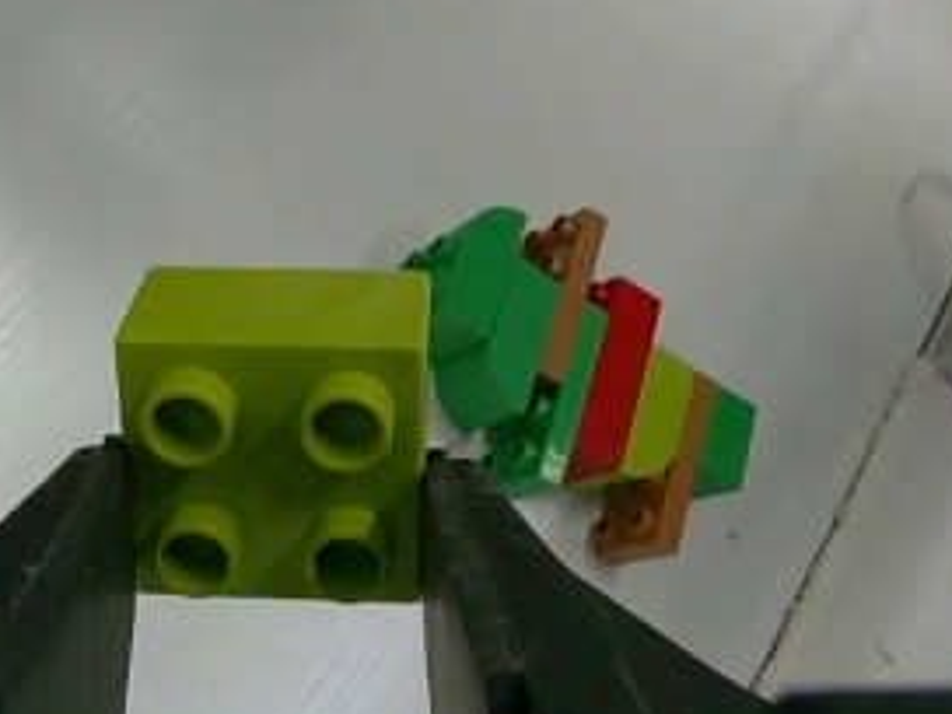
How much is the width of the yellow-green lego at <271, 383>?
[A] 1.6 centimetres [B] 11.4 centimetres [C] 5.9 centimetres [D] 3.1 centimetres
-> [D]
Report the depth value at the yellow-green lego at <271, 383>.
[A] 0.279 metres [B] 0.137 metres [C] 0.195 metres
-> [B]
